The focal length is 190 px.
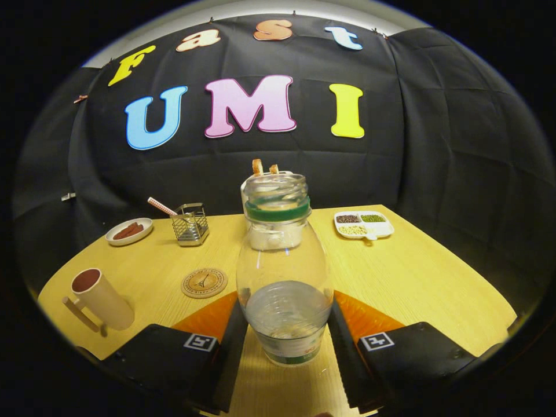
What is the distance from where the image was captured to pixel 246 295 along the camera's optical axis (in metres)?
0.10

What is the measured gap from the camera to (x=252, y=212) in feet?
0.29

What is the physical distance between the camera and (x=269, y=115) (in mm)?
642

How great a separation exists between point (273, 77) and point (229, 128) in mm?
311

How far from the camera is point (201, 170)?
0.68 meters

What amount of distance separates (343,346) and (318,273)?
5.0 cm

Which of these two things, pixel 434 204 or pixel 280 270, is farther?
pixel 434 204

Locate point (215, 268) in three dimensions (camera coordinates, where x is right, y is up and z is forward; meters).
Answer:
(-0.123, -0.133, 0.341)

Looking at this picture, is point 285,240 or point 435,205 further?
point 435,205

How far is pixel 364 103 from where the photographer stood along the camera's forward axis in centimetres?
64.0

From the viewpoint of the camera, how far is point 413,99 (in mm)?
588

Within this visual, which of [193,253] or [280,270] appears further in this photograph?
[193,253]

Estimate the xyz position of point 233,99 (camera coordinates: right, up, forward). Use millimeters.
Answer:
(-178, 489, 612)

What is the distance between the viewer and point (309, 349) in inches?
4.08

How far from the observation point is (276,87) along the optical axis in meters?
0.61

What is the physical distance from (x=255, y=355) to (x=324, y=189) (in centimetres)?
68.1

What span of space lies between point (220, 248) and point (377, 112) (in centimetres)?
85.7

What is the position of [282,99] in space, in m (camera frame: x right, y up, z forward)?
(0.010, 0.489, 0.626)

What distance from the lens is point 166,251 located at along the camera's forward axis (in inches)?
16.66

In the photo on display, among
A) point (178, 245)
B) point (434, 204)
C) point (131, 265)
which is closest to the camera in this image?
point (131, 265)

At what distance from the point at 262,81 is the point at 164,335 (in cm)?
85.0

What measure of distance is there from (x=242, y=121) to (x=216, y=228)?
455 mm

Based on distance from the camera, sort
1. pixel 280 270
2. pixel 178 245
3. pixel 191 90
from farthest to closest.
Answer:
1. pixel 191 90
2. pixel 178 245
3. pixel 280 270
